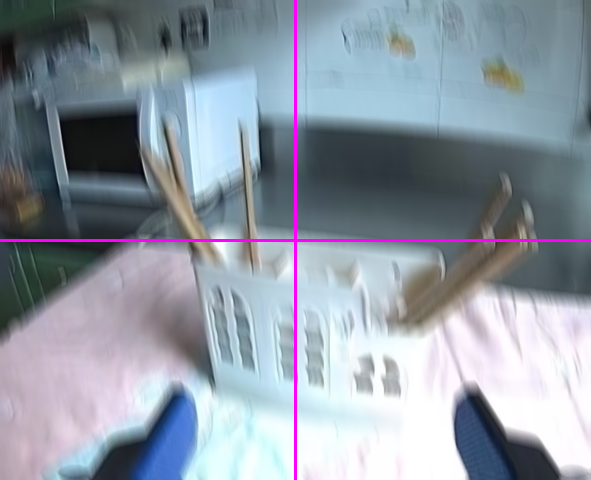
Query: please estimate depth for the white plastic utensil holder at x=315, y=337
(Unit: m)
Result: 0.343
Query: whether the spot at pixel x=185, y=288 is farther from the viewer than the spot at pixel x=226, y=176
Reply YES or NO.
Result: NO
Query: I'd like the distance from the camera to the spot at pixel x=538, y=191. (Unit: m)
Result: 0.989
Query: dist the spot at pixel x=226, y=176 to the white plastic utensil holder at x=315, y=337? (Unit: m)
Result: 0.730
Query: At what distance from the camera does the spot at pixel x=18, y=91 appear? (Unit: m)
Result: 1.070
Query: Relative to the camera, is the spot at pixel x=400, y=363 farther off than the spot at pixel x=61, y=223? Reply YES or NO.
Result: NO
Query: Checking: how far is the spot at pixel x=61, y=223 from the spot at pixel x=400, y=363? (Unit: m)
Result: 0.837
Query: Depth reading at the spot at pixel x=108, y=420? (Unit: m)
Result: 0.379
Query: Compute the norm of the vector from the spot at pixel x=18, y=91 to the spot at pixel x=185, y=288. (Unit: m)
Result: 0.928
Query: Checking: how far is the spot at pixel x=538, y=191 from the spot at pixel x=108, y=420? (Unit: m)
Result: 1.017
